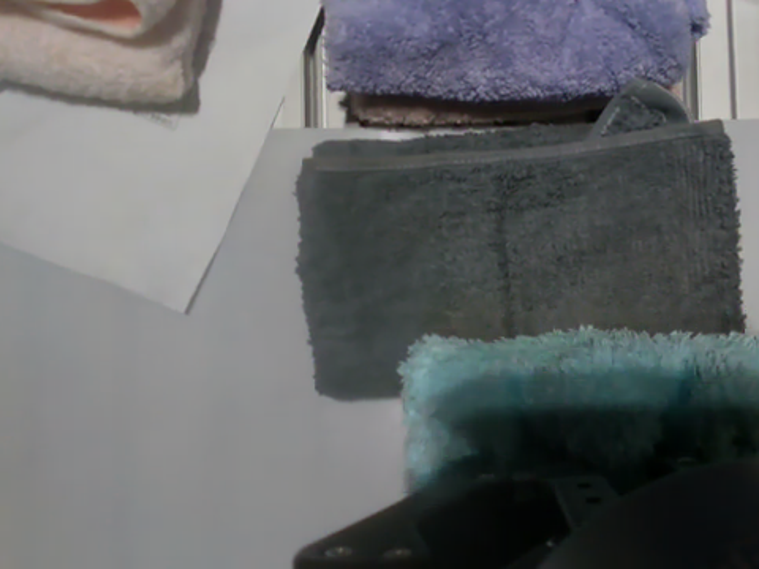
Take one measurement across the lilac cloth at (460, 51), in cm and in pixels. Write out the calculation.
Physical size ≈ 14.9 cm
Edges: (326, 51), (690, 51)
Size in pixels = 690 - 326 = 364 px
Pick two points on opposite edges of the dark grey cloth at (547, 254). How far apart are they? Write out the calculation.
Physical size ≈ 18.3 cm
Edges: (299, 274), (738, 240)
Size in pixels = √((738 - 299)² + (274 - 240)²) = 440 px
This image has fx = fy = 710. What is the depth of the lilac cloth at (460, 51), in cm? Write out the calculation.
Depth = focal length × physical size / size in pixels = 710 × 14.9 / 364 = 29.1 cm
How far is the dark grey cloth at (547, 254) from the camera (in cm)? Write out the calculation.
Depth = focal length × physical size / size in pixels = 710 × 18.3 / 440 = 29.5 cm
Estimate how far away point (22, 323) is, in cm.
34.1
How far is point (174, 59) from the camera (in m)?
0.321
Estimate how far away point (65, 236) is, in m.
0.342
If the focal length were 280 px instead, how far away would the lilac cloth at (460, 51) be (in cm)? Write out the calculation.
Depth = focal length × physical size / size in pixels = 280 × 14.9 / 364 = 11.5 cm
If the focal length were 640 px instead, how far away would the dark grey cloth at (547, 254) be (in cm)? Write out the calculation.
Depth = focal length × physical size / size in pixels = 640 × 18.3 / 440 = 26.6 cm
